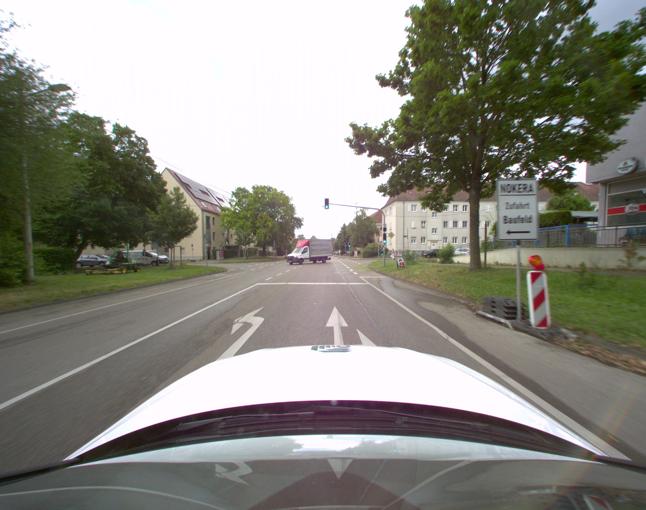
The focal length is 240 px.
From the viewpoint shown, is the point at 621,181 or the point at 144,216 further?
the point at 144,216

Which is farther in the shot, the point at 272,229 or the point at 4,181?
the point at 272,229

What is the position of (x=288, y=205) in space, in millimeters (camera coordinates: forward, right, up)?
(44408, -7240, 8706)

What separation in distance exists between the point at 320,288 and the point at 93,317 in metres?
7.07

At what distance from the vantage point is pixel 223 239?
50678 millimetres

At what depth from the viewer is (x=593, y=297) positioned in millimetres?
5273

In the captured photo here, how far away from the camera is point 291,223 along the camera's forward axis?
49.3m

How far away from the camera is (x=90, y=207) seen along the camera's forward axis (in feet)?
58.5

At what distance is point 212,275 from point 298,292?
1119cm

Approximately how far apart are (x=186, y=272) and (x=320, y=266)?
12511 mm

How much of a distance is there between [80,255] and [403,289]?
23.6 metres

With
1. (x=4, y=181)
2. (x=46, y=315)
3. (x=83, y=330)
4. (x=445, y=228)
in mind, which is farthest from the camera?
(x=445, y=228)

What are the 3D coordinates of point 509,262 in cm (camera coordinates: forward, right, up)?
(1471, 1107, -56)

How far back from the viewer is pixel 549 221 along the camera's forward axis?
1545 cm

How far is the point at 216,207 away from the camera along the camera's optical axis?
166 ft

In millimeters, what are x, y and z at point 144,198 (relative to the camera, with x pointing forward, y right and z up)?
(21953, -16654, 4916)

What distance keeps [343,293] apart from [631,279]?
25.6 feet

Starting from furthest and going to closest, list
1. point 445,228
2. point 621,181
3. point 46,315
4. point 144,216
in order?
point 445,228 → point 144,216 → point 621,181 → point 46,315

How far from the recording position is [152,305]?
299 inches

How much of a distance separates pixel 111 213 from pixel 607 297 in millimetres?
27158

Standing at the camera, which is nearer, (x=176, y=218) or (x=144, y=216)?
(x=176, y=218)

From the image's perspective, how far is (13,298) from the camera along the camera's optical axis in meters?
7.58

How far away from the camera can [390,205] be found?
47.1 meters
